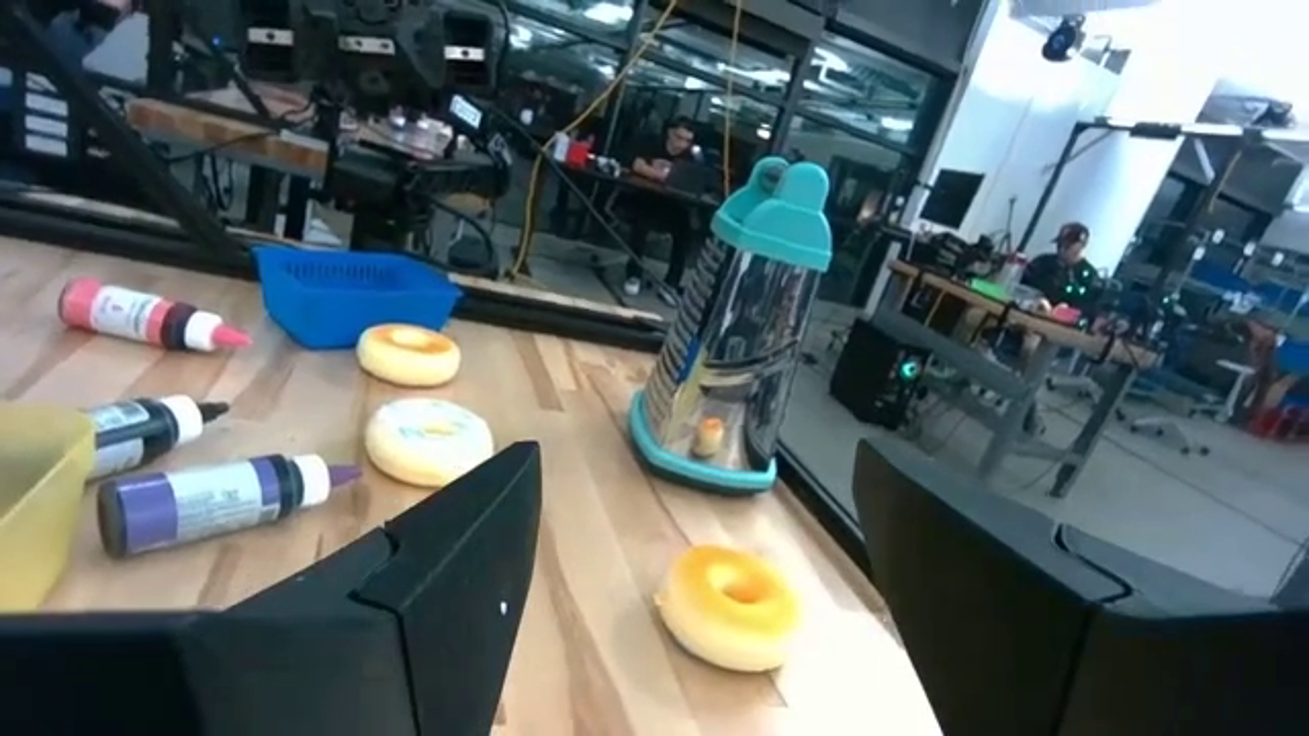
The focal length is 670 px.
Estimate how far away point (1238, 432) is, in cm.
427.2
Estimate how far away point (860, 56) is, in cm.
464.2
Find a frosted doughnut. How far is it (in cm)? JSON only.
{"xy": [430, 440], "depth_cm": 41.8}
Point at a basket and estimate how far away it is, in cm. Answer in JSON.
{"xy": [338, 293], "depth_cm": 54.2}
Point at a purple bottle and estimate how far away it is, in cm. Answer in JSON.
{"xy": [160, 510], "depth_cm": 29.8}
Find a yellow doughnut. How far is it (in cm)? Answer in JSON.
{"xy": [729, 602], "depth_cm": 35.5}
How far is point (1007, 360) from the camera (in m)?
3.30
